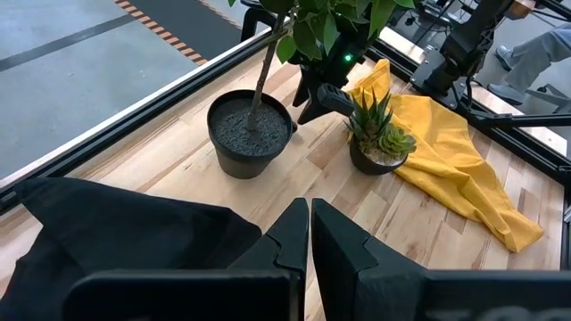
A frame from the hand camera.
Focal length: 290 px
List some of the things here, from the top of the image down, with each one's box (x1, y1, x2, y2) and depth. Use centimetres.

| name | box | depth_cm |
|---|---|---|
| potted tree | [207, 0, 412, 179] | 41.6 |
| yellow cloth | [350, 60, 542, 251] | 57.5 |
| black cloth | [0, 178, 261, 321] | 36.1 |

